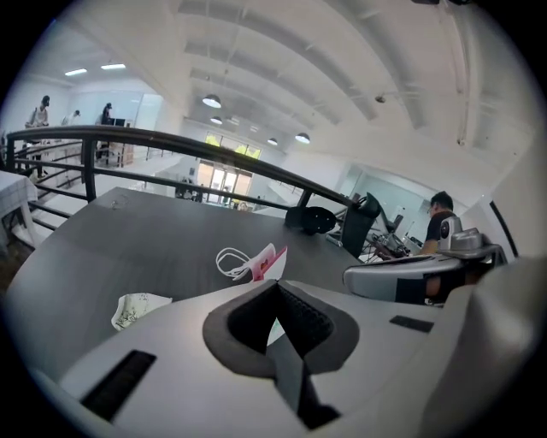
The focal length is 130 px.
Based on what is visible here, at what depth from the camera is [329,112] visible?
3628 millimetres

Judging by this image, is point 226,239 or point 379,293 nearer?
point 379,293

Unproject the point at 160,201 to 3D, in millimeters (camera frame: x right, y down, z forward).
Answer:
(-484, -65, 433)

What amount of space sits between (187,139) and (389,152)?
447.5 centimetres

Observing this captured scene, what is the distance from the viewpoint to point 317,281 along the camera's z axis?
379mm

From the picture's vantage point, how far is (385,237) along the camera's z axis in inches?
47.50

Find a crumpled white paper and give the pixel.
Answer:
(138, 309)

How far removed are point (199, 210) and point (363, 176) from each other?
635.1 cm

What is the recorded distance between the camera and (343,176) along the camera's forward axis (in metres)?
4.14

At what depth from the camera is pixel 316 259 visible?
19.52 inches

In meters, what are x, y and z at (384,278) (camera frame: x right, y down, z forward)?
(0.087, 0.050, 0.081)

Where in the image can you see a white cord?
[220,257]

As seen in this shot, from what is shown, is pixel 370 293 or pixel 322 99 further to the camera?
pixel 322 99

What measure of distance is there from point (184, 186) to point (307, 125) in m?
6.09

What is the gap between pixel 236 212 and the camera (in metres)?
0.62

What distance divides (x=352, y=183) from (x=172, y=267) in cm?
611.1

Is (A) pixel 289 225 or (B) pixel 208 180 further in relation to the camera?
(B) pixel 208 180

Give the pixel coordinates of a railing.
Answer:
(129, 138)

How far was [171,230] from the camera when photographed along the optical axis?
1.085ft

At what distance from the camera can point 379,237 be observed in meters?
1.24
